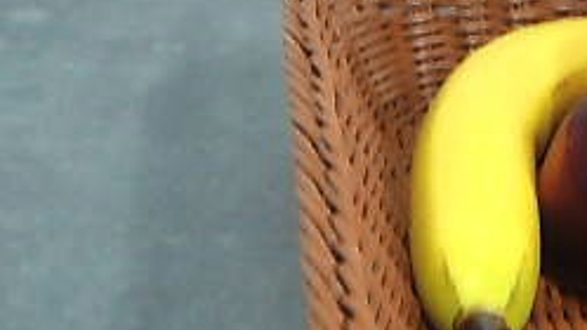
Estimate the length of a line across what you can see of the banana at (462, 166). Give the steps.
Actual span: about 4.0 cm
Opposite edges: (414, 151), (535, 189)
Span in pixels = sqrt((535 - 414)^2 + (189 - 151)^2) = 127 px
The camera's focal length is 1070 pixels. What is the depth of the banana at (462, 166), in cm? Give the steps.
Depth = focal length * actual span / span in pixels = 1070 * 4.0 / 127 = 33.7 cm
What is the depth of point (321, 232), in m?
0.257
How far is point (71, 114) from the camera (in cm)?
43.5
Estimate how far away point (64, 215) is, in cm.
37.4
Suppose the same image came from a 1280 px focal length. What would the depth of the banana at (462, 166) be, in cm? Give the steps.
Depth = focal length * actual span / span in pixels = 1280 * 4.0 / 127 = 40.3 cm
